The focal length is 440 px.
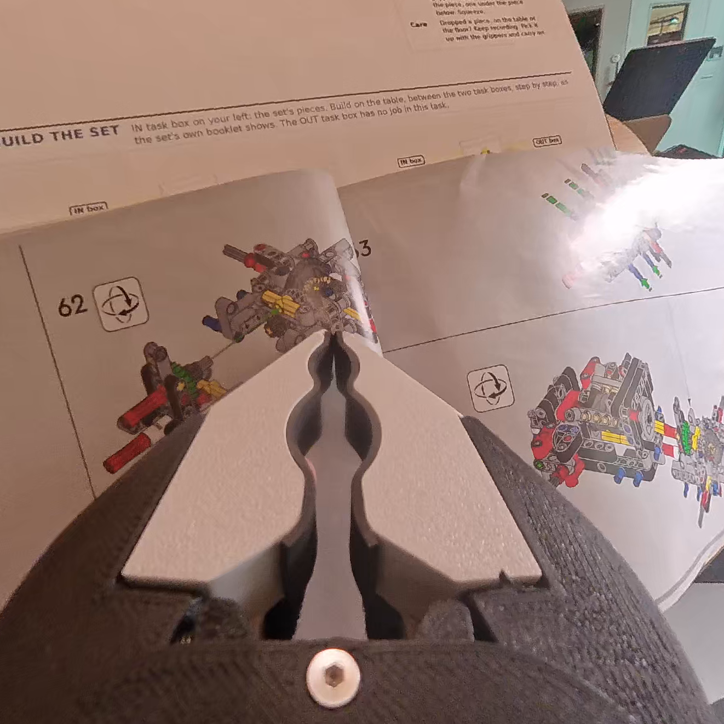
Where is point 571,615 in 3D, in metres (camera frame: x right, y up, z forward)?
(0.028, -0.035, 0.061)

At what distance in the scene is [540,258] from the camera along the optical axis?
7.34 inches

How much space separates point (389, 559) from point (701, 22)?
6.12 meters

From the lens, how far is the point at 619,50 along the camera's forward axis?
4296mm

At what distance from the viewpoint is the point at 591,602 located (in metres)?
0.06

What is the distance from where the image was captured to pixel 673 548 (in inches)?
7.40

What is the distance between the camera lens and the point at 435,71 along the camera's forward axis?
0.21 m

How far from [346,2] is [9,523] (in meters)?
0.25

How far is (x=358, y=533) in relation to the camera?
7.2 cm

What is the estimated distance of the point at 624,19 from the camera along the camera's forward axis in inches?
165.10

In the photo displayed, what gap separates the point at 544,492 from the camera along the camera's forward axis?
3.15 inches

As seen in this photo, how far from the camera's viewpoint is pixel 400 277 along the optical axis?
17.6cm

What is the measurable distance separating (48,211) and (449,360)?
0.16 meters

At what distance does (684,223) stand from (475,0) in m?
0.15

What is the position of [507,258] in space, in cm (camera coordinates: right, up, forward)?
(5.7, 4.0, 18.2)

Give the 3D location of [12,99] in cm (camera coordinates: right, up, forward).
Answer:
(-12.9, 9.6, 15.8)

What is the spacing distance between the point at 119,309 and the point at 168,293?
0.057 feet
